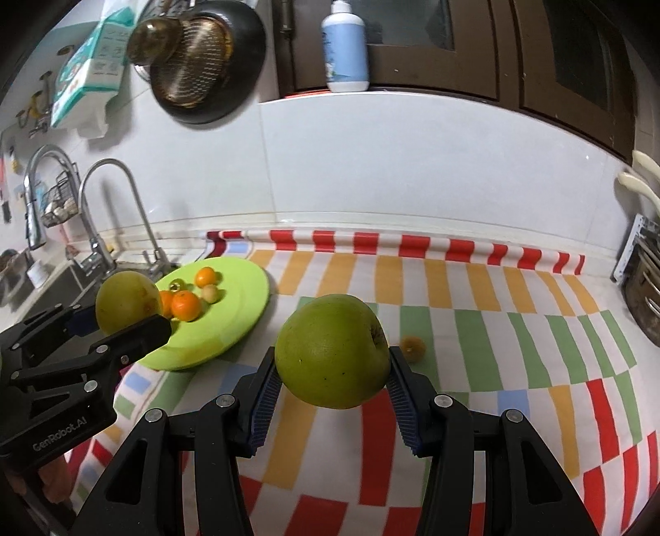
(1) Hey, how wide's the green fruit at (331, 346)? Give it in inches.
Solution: About 1.8 in.
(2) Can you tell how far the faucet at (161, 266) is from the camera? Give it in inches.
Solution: Somewhere near 15.7 in.
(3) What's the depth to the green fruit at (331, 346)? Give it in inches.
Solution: The green fruit at (331, 346) sits about 3.5 in away.
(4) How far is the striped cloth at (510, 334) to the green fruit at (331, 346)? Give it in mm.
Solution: Roughly 270 mm in a straight line.
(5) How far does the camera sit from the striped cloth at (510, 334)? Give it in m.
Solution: It's about 0.249 m away.
